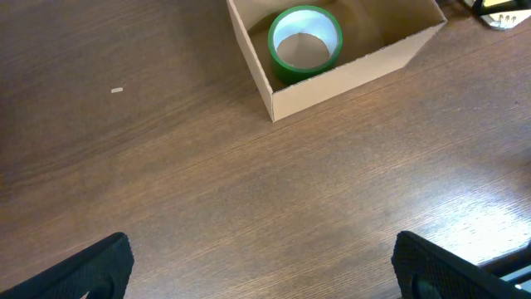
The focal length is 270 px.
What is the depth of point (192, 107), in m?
0.373
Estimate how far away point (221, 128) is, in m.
0.365
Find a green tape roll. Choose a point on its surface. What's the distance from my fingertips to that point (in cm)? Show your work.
Where the fingertips would meet: at (264, 245), depth: about 9.5 cm
Green tape roll: at (304, 19), depth: about 34.6 cm
Ahead = object depth - fingertip depth = 34.6 - 9.5 = 25.1 cm
Right of the fingertips: about 5.0 cm
Down from the fingertips: about -20.2 cm
Straight-line distance = sqrt(ahead^2 + right^2 + down^2) = sqrt(25.1^2 + 5.0^2 + (-20.2)^2) = 32.6 cm
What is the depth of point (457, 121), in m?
0.349
